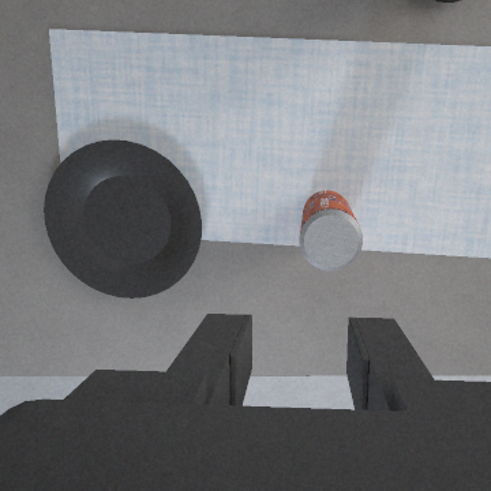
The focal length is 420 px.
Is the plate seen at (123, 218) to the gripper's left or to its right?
left
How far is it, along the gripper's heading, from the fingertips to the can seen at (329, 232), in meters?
approximately 0.211 m
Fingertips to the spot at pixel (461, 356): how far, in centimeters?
approximately 44.1 cm
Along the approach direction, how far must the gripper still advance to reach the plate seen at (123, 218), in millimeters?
approximately 347 mm
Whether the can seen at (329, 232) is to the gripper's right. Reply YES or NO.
YES
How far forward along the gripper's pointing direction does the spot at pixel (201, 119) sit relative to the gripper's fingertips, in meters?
approximately 0.338 m
